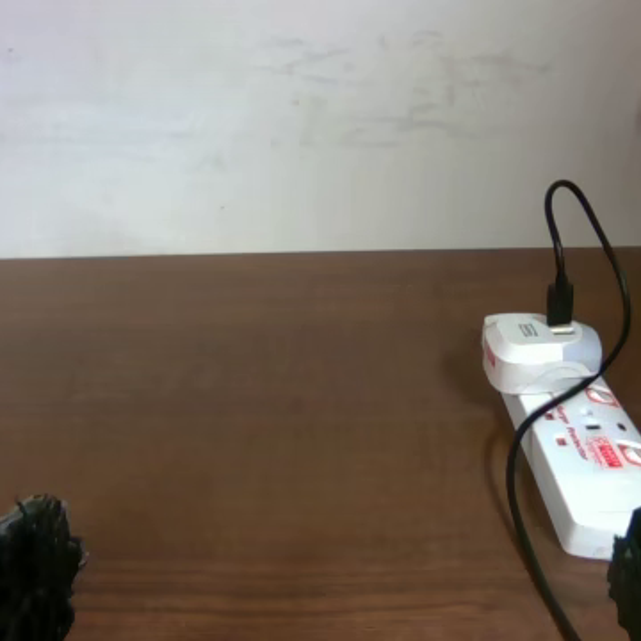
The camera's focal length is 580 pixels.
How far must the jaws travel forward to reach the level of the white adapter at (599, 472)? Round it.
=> 17 centimetres in the pointing direction.
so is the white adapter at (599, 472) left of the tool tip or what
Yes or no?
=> no
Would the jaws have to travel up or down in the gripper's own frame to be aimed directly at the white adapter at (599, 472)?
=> The gripper should go down.
